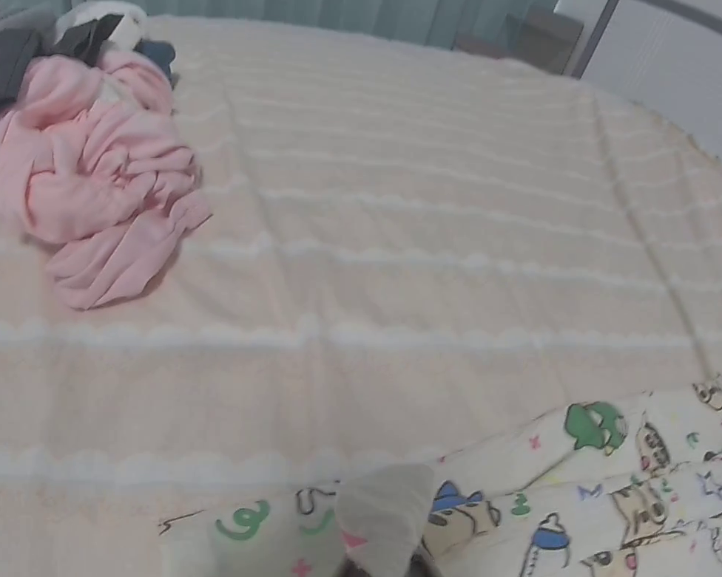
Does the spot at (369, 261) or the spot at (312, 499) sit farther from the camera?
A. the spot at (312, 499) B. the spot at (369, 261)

B

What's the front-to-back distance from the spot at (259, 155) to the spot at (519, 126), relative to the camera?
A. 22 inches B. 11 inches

B

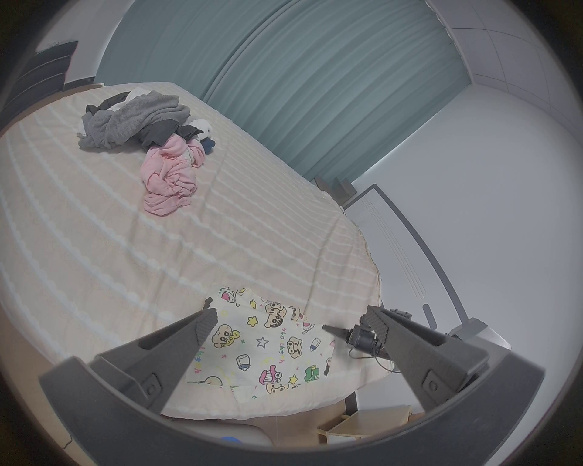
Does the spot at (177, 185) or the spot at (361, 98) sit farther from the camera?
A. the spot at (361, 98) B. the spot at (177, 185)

A

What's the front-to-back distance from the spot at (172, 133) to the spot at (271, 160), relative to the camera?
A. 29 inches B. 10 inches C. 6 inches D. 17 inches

A

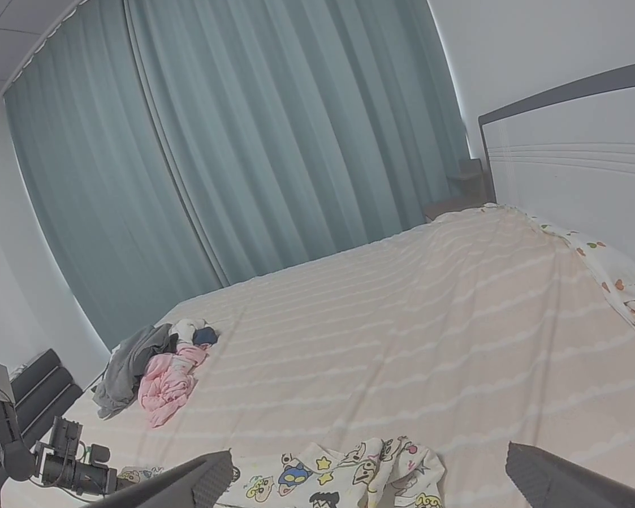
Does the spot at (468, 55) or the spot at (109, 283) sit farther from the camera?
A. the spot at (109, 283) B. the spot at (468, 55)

A

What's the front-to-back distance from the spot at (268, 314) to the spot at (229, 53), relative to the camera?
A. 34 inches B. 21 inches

B

